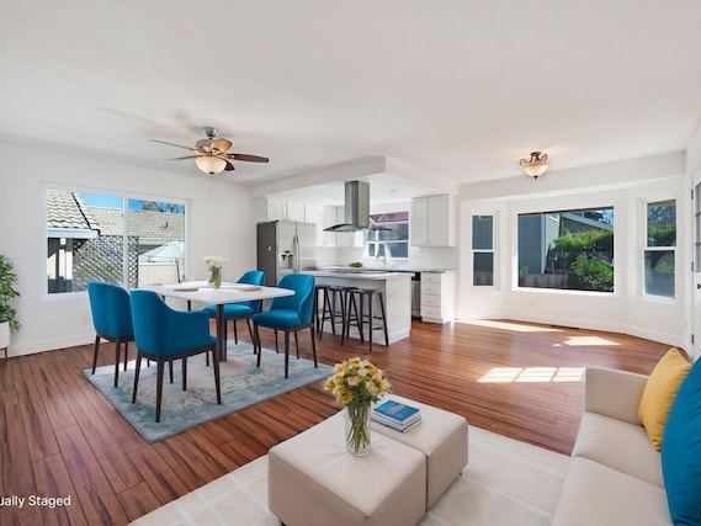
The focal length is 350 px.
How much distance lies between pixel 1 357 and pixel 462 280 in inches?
261

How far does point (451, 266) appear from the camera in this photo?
21.7ft

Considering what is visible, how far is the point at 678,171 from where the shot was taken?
173 inches

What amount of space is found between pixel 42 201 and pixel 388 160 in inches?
173

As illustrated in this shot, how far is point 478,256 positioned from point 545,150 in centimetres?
262

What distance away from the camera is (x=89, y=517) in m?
1.65

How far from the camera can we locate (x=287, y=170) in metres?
5.51

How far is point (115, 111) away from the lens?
323 cm

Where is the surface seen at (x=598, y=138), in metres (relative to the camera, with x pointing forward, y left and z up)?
(3.90, -2.75, 1.38)

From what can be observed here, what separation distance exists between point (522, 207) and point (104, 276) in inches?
271

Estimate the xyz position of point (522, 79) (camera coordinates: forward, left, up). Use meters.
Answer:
(2.62, -1.28, 1.37)

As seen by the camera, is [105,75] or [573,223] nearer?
[105,75]

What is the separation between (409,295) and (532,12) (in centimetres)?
382

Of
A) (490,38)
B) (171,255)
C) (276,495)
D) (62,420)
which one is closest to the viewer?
(276,495)

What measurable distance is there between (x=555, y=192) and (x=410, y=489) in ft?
17.8

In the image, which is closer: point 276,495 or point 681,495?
point 681,495

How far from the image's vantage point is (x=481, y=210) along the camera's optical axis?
21.4 ft

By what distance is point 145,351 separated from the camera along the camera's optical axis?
267 centimetres

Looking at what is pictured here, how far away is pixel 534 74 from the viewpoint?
254cm

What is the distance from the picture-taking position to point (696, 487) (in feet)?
3.28

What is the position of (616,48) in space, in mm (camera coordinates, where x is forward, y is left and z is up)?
(2205, -1671, 1345)

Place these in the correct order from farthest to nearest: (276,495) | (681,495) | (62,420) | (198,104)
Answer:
(198,104)
(62,420)
(276,495)
(681,495)

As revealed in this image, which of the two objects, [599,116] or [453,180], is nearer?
[599,116]
